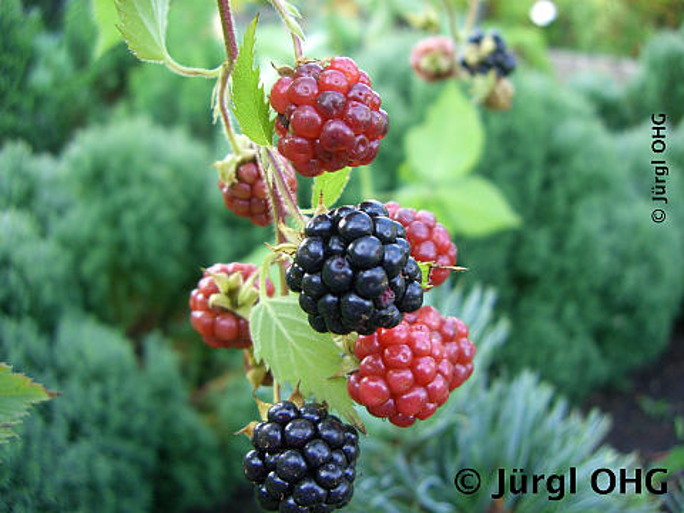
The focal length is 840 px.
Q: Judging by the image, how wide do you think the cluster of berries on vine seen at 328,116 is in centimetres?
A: 1.9
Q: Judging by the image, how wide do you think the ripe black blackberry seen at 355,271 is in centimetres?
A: 2.1
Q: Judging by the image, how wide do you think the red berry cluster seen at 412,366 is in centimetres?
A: 1.7
